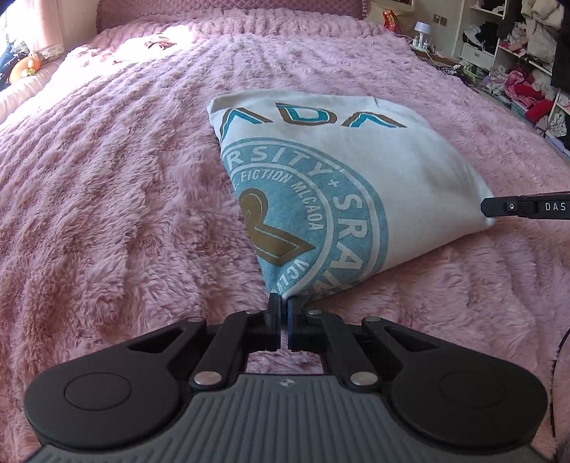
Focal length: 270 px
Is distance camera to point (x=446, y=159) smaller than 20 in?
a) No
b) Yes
b
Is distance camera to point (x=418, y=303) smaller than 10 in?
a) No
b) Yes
b
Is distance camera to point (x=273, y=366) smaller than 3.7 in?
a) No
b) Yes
a
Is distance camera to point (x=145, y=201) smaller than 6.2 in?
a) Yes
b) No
b
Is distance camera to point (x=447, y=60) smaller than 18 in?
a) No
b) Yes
a
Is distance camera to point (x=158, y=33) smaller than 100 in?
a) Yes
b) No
a
